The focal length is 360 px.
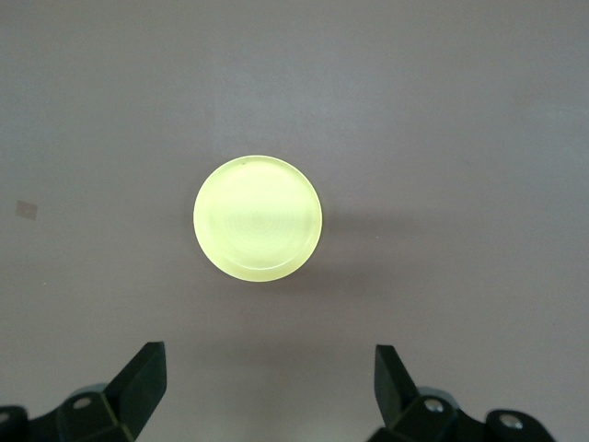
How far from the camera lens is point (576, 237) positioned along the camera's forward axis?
1.754 ft

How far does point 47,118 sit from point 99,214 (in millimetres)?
153

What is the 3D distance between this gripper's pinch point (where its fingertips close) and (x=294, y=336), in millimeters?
417

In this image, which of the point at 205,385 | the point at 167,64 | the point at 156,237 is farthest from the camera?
the point at 205,385

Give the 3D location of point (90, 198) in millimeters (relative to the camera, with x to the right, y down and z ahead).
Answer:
(-307, -36, 527)

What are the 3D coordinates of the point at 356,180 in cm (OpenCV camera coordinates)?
(8.8, -6.1, 52.3)

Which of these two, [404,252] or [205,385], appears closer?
[404,252]

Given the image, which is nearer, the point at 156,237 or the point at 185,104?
the point at 185,104

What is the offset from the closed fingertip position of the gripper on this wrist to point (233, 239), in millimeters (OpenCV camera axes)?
(-84, -34, 370)

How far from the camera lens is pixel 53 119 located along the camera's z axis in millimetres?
508

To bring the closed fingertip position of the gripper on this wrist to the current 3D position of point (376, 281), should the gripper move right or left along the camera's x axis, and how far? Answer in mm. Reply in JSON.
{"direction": "right", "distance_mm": 134}

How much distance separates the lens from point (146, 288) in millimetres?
551

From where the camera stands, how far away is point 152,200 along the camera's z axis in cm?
52.8

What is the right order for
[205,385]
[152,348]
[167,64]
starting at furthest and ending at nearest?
[205,385], [167,64], [152,348]

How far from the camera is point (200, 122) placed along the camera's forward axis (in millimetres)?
509

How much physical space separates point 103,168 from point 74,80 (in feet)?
0.420

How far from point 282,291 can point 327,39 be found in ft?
1.217

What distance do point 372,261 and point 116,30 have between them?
492mm

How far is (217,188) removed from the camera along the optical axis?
1.697 ft

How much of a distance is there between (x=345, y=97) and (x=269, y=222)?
0.689 feet

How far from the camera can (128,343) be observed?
1.857 feet

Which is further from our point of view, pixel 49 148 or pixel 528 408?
pixel 528 408

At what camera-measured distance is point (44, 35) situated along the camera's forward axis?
0.490 metres

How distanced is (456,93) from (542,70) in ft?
0.406

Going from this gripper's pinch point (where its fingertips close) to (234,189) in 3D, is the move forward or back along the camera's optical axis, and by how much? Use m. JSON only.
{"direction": "forward", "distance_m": 0.357}

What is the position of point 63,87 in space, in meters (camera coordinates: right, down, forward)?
(-0.331, -0.193, 0.501)

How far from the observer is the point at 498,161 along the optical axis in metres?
0.517
